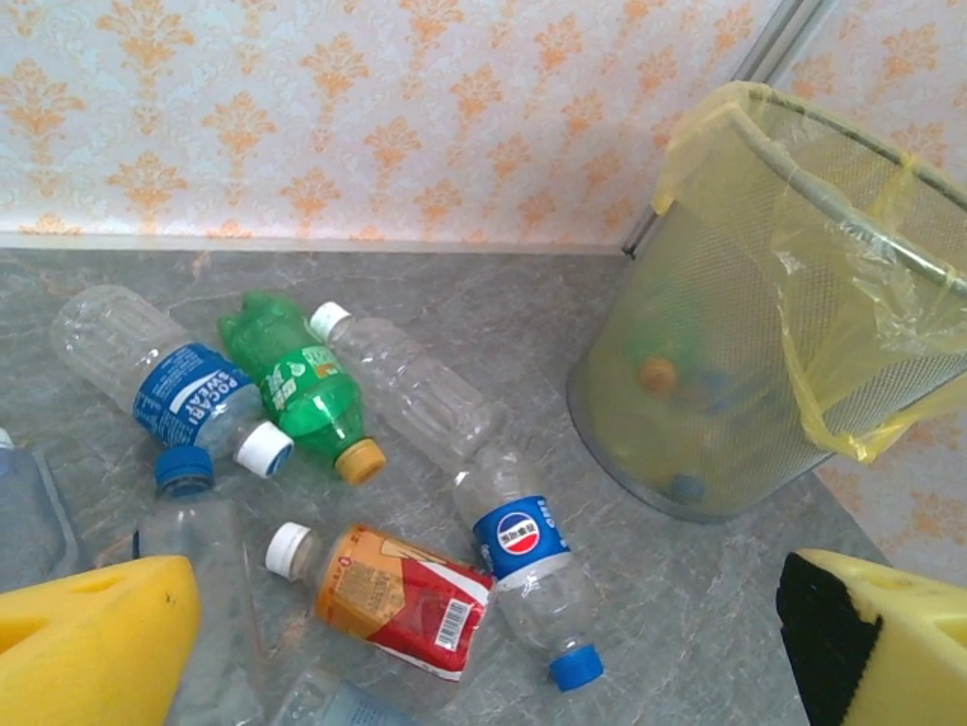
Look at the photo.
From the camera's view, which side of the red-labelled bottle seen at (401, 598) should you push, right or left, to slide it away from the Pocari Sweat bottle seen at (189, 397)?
Left.
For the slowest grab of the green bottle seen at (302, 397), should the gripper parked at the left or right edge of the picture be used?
Right.
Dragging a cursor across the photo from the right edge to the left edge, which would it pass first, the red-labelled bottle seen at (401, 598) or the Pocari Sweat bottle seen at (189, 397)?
The red-labelled bottle.
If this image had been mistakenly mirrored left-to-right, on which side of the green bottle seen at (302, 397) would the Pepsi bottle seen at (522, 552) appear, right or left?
Left.
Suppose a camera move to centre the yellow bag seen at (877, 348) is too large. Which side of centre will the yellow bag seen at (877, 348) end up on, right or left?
Left.
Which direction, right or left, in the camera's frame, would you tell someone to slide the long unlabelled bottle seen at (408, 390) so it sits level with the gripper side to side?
Right.
